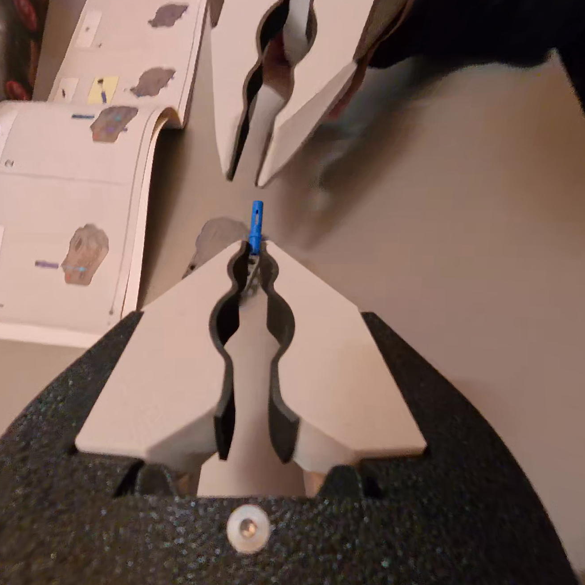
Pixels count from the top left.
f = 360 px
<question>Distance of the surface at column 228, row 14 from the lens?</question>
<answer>0.151 m</answer>
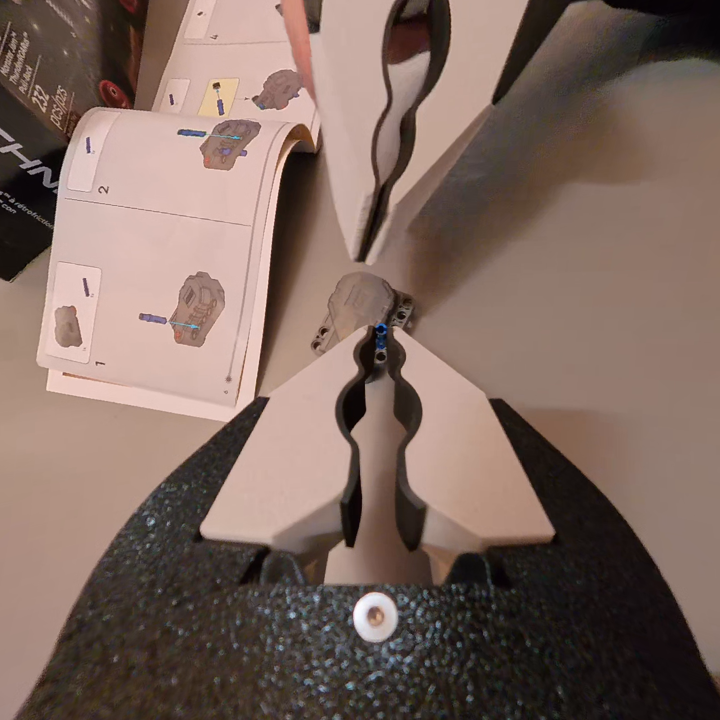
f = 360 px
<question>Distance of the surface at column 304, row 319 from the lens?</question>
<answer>0.209 m</answer>
